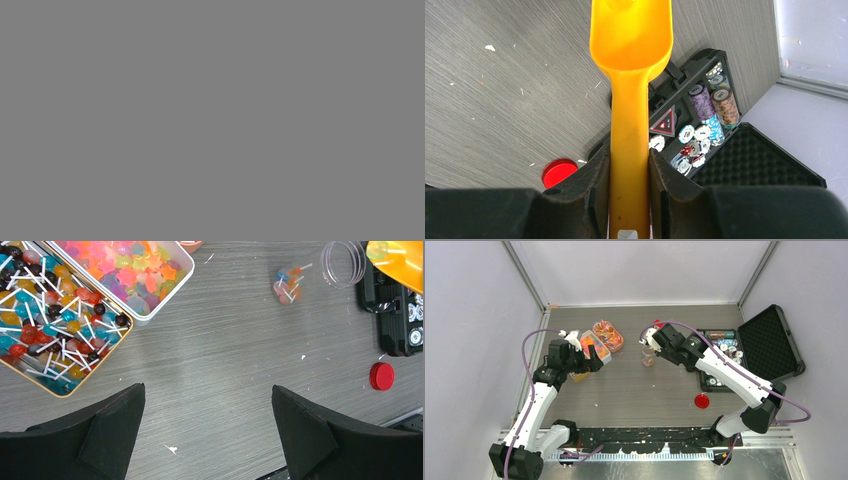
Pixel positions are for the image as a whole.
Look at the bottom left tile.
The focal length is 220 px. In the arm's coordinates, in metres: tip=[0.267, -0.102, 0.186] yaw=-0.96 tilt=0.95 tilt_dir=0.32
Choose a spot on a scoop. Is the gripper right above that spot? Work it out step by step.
Scoop: at (399, 263)
Spot straight below the gripper: (165, 376)
Gap right in the picture ≈ 0.243 m
Gap up in the picture ≈ 0.135 m
Picture right, in the arm's axes = (cos(yaw), sin(yaw)) = (cos(-0.96), sin(-0.96)) = (0.574, -0.819)
Picture up, in the arm's axes = (-sin(yaw), cos(yaw)) = (0.819, 0.574)
Move = gap right · picture right + gap up · picture up = 0.243 · (0.574, -0.819) + 0.135 · (0.819, 0.574) = (0.250, -0.122) m
Goal = tip + move = (0.267, -0.102) + (0.250, -0.122) = (0.517, -0.224) m
Distance to move = √(0.250² + (-0.122)²) = 0.278 m
Lined up (within 0.02 m)? 0.278 ≥ 0.02, so no
